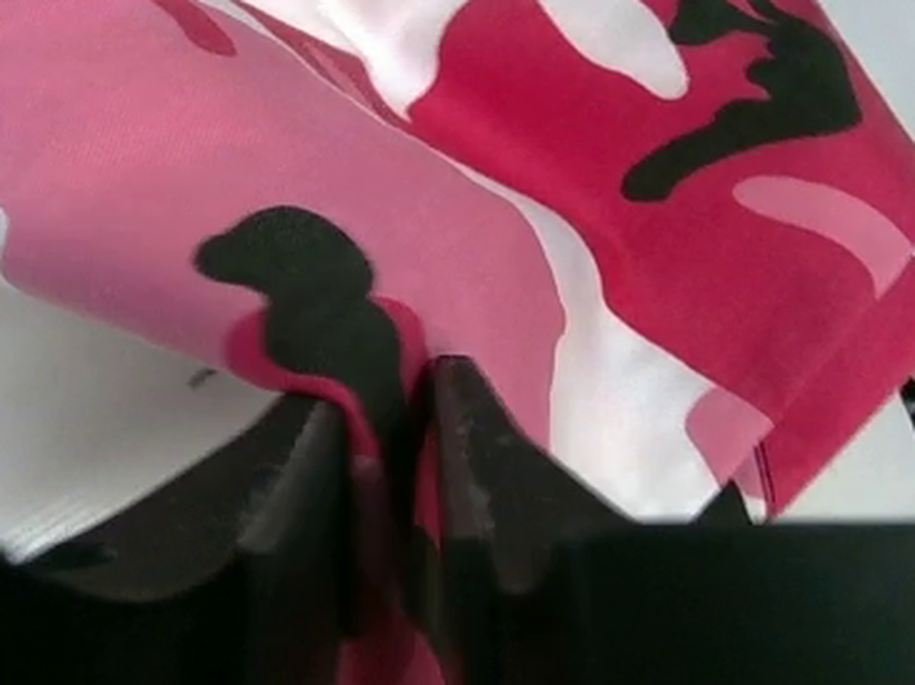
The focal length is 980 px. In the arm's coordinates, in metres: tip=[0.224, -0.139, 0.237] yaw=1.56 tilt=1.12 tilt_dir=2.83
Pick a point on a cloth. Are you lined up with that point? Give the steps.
Cloth: pixel (473, 121)
Spot straight below the gripper: (81, 390)
Error right in the picture ≈ 0.062 m
Error up in the picture ≈ 0.068 m
Picture right, in the arm's axes = (cos(yaw), sin(yaw)) = (cos(1.56), sin(1.56)) = (0.011, 1.000)
Picture up, in the arm's axes = (-sin(yaw), cos(yaw)) = (-1.000, 0.011)
Move = error right * picture right + error up * picture up = 0.062 * (0.011, 1.000) + 0.068 * (-1.000, 0.011) = (-0.067, 0.063) m
New position = tip + move = (0.224, -0.139) + (-0.067, 0.063) = (0.157, -0.076) m
Distance to move = sqrt((-0.067)^2 + 0.063^2) = 0.092 m
Lined up (within 0.02 m)? 0.092 >= 0.02, so no
